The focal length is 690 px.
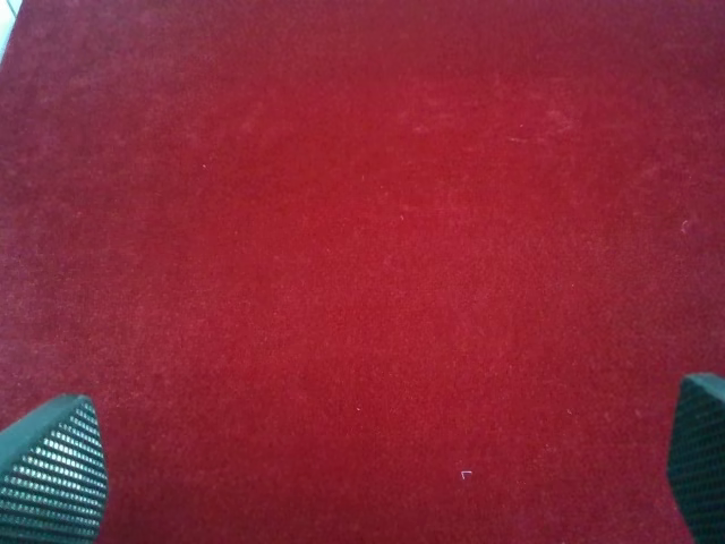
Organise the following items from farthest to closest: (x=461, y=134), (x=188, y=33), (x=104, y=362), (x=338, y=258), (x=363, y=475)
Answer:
(x=188, y=33), (x=461, y=134), (x=338, y=258), (x=104, y=362), (x=363, y=475)

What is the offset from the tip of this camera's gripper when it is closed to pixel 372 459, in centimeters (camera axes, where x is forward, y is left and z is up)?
(24.3, 0.0, -7.0)

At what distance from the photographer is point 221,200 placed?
46.0cm

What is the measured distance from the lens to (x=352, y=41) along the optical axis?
21.47 inches

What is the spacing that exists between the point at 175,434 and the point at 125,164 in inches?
8.00

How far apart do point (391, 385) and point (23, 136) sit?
32.2 centimetres

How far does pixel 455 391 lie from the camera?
38.3 centimetres

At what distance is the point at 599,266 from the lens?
0.427m

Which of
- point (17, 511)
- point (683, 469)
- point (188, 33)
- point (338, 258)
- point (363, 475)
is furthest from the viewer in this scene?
point (188, 33)

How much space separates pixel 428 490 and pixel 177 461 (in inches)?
5.19

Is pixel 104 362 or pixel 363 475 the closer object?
pixel 363 475

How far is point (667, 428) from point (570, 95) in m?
0.255

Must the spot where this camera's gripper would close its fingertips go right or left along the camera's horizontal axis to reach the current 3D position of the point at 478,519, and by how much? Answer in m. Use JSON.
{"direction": "right", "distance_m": 0.052}

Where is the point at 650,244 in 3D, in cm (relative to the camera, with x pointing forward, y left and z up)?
(43.5, -17.8, 1.8)

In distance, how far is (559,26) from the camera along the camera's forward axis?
1.811 feet

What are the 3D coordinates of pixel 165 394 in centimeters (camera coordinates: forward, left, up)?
(38.5, 11.1, -6.7)

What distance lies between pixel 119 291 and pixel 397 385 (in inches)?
7.03

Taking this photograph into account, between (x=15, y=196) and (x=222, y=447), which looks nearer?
(x=222, y=447)

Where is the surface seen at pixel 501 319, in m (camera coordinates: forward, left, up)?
(0.408, -0.080, -0.027)

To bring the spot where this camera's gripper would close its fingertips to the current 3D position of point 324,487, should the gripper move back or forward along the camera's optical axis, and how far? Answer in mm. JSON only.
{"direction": "forward", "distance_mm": 235}

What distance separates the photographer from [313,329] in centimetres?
40.6

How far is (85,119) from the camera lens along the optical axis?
0.504 m

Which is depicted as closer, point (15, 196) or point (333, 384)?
point (333, 384)

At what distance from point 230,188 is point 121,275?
9.1 centimetres

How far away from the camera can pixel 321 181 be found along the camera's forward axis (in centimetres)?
46.8

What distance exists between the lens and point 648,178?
1.524ft

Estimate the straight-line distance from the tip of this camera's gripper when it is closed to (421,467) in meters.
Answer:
0.252
